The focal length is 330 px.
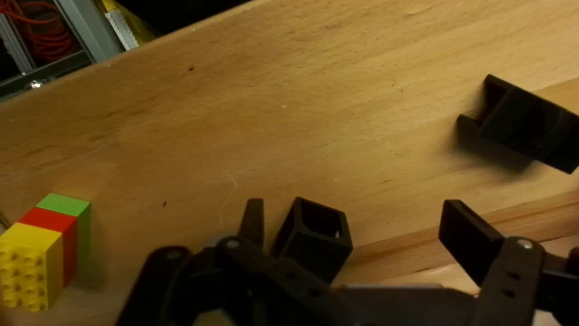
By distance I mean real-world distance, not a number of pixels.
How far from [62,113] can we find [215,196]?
0.123 metres

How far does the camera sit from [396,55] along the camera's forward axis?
0.709 ft

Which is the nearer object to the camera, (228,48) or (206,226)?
(228,48)

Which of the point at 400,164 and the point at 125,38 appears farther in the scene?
the point at 125,38

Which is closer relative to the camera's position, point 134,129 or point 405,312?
point 405,312

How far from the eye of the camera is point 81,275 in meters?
0.310

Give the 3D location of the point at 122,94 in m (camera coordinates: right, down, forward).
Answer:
(-0.116, -0.048, 0.228)

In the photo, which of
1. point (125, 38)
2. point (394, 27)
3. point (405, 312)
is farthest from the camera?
point (125, 38)

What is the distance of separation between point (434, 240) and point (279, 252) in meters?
0.139

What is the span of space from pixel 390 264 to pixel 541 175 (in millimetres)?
142

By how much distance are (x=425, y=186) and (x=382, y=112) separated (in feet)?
0.250

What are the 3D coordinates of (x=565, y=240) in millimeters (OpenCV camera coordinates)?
(244, 67, 295)

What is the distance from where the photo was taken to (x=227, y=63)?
0.716 feet

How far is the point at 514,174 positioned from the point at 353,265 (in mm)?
153

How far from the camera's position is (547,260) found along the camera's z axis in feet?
0.373

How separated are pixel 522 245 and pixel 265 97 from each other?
16.8 centimetres

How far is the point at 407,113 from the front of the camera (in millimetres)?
236

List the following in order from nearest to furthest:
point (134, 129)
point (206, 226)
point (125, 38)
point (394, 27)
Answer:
point (394, 27), point (134, 129), point (206, 226), point (125, 38)

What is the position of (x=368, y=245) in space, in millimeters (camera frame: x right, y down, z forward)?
(70, 72, 297)

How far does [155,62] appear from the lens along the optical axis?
217 mm

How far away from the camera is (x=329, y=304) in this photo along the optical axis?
0.080 m

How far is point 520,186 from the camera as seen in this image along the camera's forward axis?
26.6cm

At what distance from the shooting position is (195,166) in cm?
25.6
